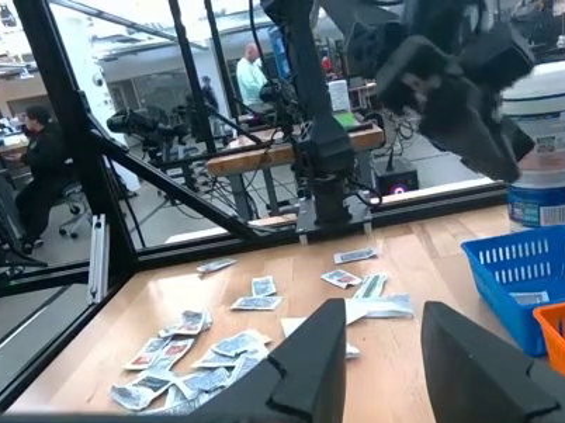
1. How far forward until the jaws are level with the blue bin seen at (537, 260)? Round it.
roughly 0.37 metres
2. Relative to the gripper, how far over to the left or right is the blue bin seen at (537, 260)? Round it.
0.20 metres right
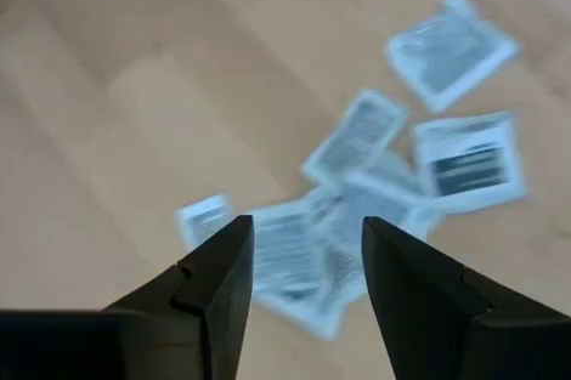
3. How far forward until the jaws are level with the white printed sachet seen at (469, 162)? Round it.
roughly 0.09 metres
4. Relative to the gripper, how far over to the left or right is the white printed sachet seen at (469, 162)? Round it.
0.09 metres right
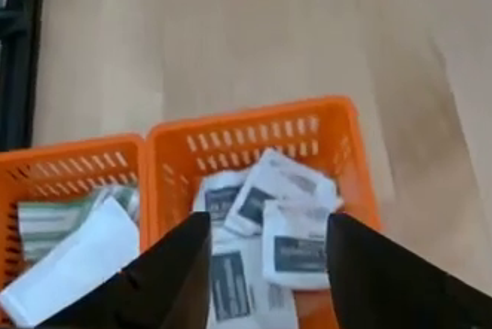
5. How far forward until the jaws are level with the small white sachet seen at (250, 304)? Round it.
roughly 0.13 metres
